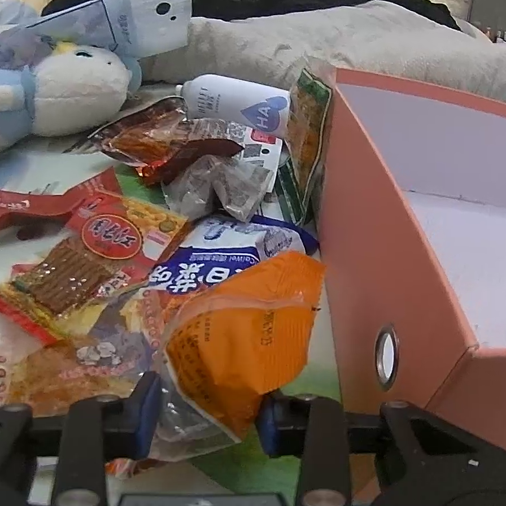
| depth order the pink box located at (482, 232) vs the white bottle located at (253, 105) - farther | The white bottle |
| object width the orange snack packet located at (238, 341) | 4 centimetres |
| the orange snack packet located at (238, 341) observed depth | 12 centimetres |
